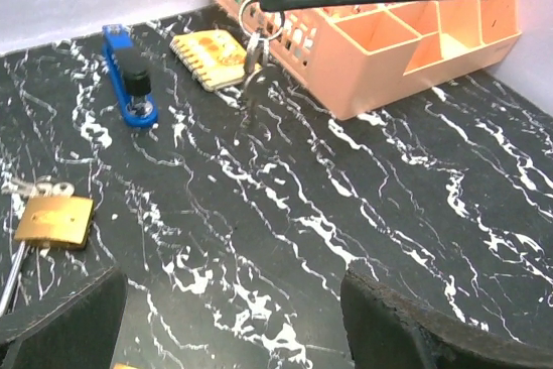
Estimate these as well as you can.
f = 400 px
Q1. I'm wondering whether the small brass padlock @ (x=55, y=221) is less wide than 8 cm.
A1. Yes

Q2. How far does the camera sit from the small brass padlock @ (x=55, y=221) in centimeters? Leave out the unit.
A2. 33.3

